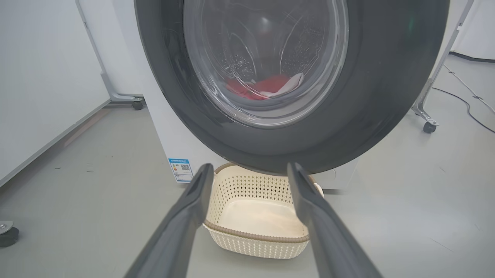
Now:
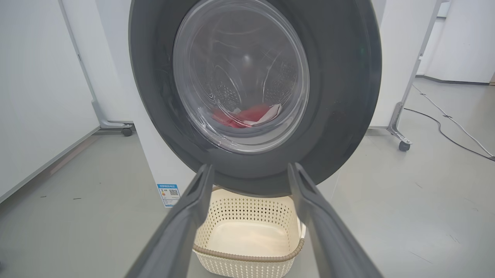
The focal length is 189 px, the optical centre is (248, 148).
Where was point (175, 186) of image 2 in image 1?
[187, 161]
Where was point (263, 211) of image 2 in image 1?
[277, 189]
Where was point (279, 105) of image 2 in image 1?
[301, 74]
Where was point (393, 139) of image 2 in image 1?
[418, 119]
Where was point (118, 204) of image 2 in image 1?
[131, 177]
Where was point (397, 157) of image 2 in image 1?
[421, 139]
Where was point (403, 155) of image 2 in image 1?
[428, 137]
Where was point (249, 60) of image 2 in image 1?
[268, 23]
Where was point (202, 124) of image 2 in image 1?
[215, 93]
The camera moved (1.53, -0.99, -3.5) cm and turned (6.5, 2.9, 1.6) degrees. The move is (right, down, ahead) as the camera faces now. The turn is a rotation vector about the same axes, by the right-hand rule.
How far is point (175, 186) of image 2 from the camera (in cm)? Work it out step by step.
Same point in image 1: (187, 161)
Lens distortion: small
With the camera's turn undone = (187, 161) rotated by (-6.5, -2.9, -1.6) degrees = (176, 185)
Parallax in x = 176 − 175 = 1 px, too small to triangulate
Depth by eye ≈ 58.2 cm
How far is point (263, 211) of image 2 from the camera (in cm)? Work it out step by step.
Same point in image 1: (277, 189)
Lens distortion: small
With the camera's turn undone = (277, 189) rotated by (-6.5, -2.9, -1.6) degrees = (269, 211)
Parallax in x = 269 − 263 = 6 px, too small to triangulate
Depth by eye ≈ 58.7 cm
